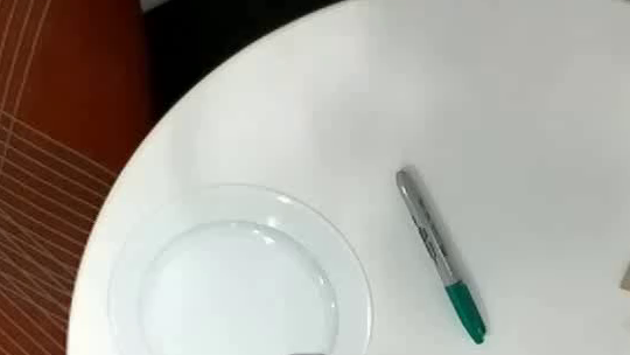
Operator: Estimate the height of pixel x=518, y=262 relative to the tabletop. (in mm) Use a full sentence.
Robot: Pixel x=518, y=262 is 0 mm above the tabletop.
